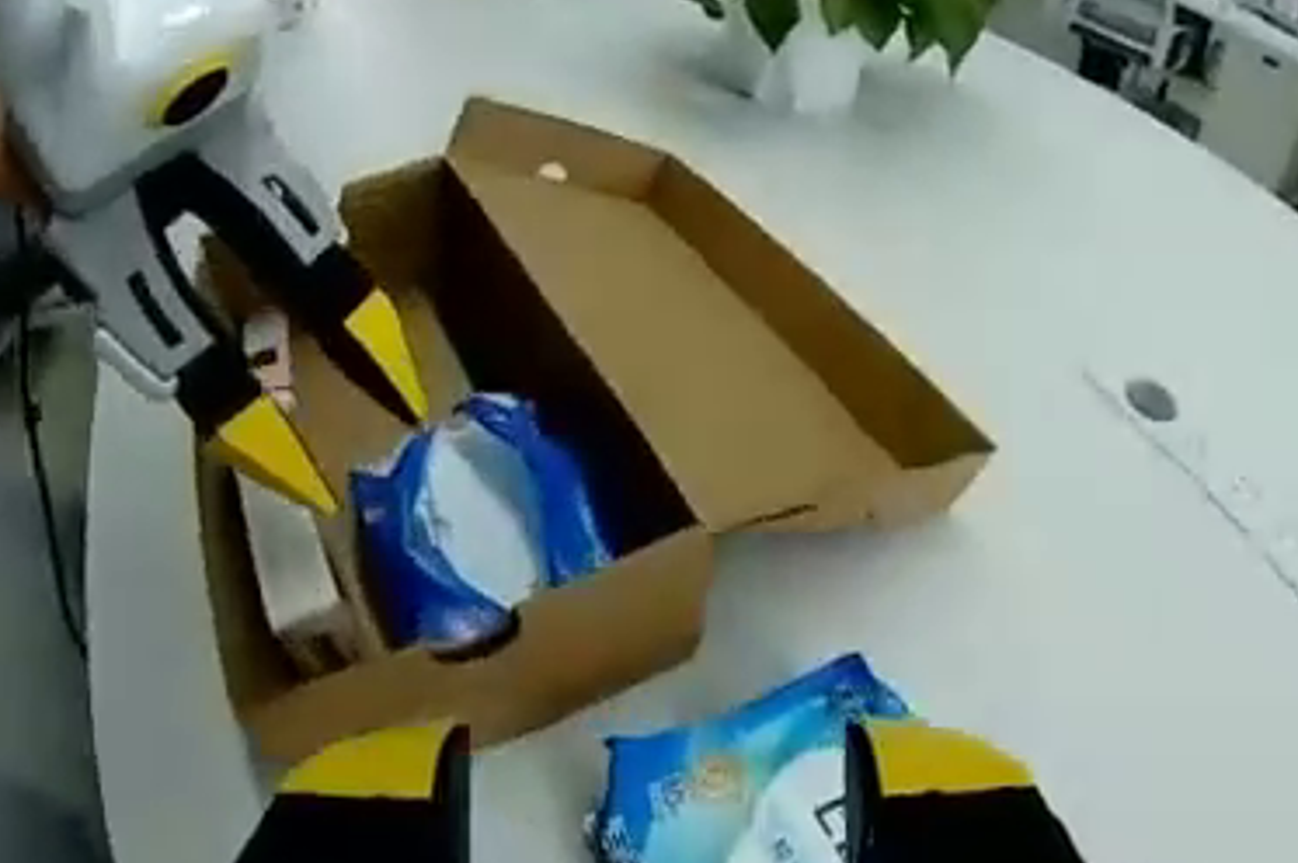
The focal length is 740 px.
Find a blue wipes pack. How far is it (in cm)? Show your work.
Pixel: (478, 516)
Opposite edges: (373, 580), (572, 459)
Apparent span = √((572 − 373)² + (580 − 459)²) = 233 px
Physical span ≈ 9.0 cm
Distance = focal length × physical span ÷ apparent span = 740 × 9.0 ÷ 233 = 28.6 cm
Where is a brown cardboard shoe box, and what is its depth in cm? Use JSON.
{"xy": [562, 266], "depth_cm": 33.9}
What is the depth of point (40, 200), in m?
0.155
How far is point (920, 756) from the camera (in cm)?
9.0
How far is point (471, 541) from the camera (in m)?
0.254
